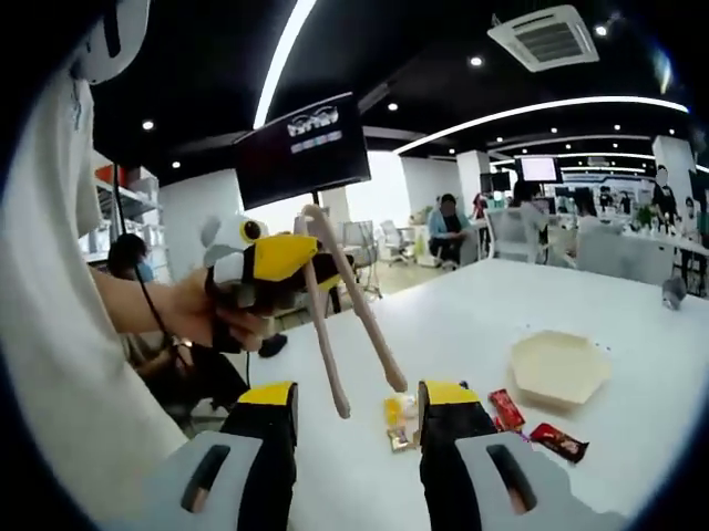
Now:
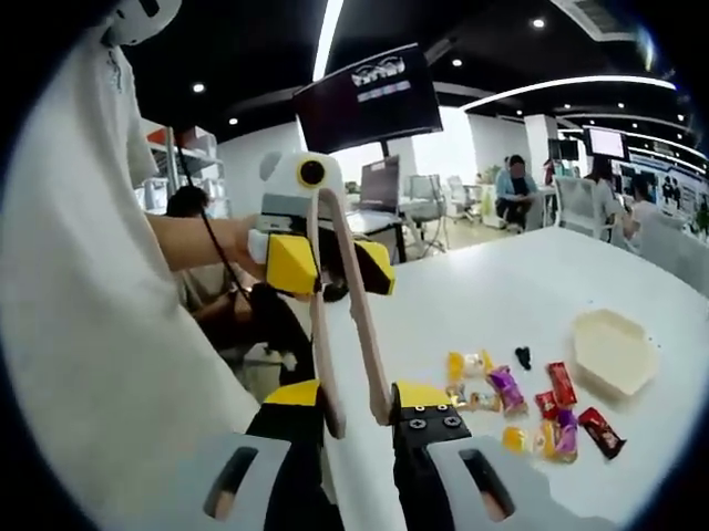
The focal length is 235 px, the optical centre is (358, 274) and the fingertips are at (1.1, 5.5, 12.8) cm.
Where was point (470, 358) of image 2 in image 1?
[407, 401]
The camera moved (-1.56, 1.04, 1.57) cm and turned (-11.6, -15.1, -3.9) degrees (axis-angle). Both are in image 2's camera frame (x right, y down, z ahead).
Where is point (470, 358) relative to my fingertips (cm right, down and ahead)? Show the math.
Match in image 1: (407, 401)
Lens distortion: too large to triangulate
Estimated depth ≈ 30.0 cm
Right of the camera ≈ 16.3 cm
Down from the camera ≈ 12.4 cm
Offset = (right, down, depth) - fingertips = (16.3, 12.4, 30.0) - (1.1, 5.5, 12.8) = (15.2, 6.9, 17.2) cm
Between the fingers? no
